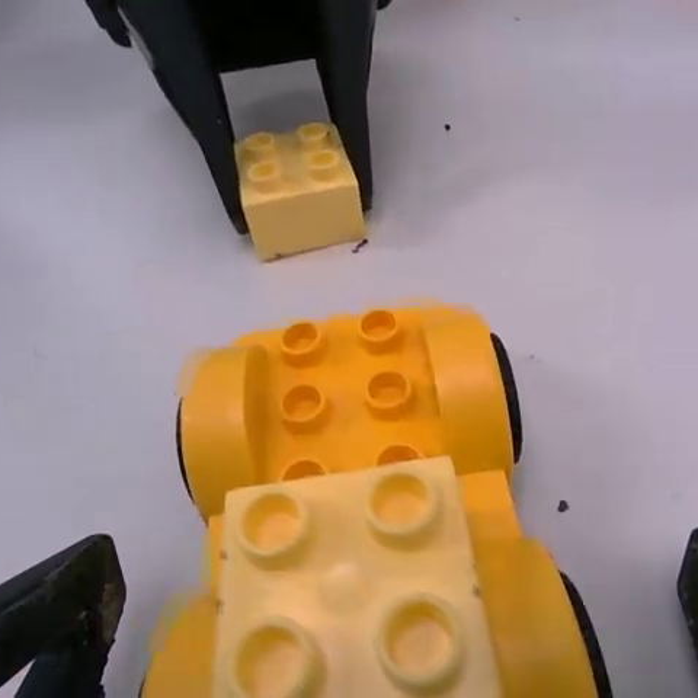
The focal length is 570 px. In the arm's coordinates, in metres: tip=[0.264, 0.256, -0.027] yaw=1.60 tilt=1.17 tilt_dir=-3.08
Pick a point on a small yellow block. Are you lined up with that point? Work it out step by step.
Small yellow block: pixel (301, 204)
Where the gripper would land if it went straight down: (402, 564)
Gap right in the image ≈ -0.026 m
Gap up in the image ≈ 0.097 m
Image right, in the arm's axes = (cos(yaw), sin(yaw)) = (cos(1.60), sin(1.60)) = (-0.029, 1.000)
Image up, in the arm's axes = (-sin(yaw), cos(yaw)) = (-1.000, -0.029)
Move = gap right × image right + gap up × image up = -0.026 × (-0.029, 1.000) + 0.097 × (-1.000, -0.029) = (-0.096, -0.029) m
New position = tip + move = (0.264, 0.256) + (-0.096, -0.029) = (0.168, 0.227) m
Distance to move = √((-0.096)² + (-0.029)²) = 0.100 m
Lined up (within 0.02 m)? 0.100 ≥ 0.02, so no
